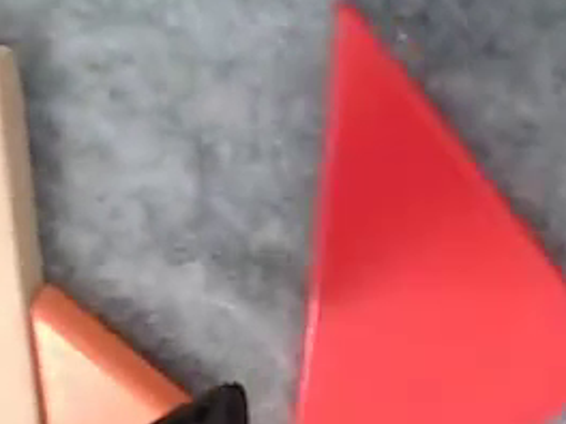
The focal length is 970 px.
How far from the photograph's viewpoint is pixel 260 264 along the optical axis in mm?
151

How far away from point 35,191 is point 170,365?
1.40 inches

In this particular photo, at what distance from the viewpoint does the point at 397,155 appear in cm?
13.8

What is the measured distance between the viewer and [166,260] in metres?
0.152

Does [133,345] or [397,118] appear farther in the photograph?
[133,345]

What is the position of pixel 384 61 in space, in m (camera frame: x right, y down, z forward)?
(0.014, -0.021, 0.133)

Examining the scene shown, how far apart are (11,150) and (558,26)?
0.257 feet

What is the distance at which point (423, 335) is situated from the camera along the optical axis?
149mm

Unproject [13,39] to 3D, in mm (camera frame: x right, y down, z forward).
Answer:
(-38, -24, 140)

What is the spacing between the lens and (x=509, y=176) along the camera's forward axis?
0.144m

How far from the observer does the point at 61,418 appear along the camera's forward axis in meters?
0.152

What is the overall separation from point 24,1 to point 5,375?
5.6cm

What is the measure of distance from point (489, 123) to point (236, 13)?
3.9 cm

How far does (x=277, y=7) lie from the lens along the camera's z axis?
13.7cm

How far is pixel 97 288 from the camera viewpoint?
0.154 meters
